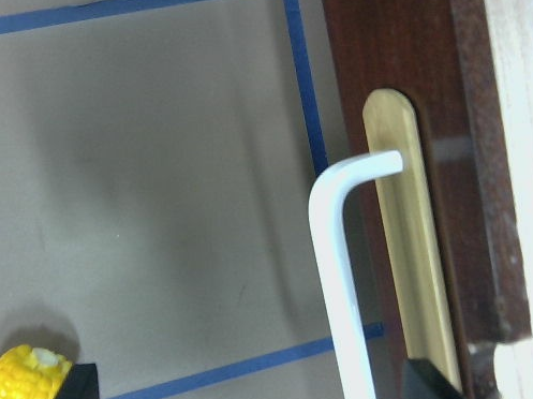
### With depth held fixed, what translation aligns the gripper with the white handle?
0.037 metres right; 0.064 metres up.

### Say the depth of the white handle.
About 0.166 metres.

